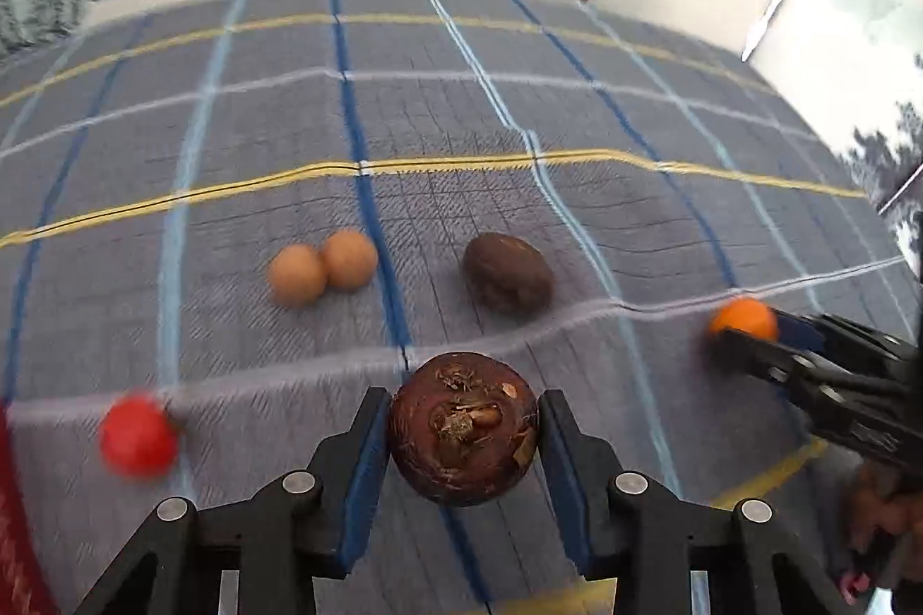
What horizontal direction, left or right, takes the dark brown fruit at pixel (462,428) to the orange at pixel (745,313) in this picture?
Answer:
Right
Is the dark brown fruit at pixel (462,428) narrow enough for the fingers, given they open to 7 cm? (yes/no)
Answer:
Yes
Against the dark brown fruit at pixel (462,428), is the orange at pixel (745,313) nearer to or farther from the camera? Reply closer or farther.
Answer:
Farther
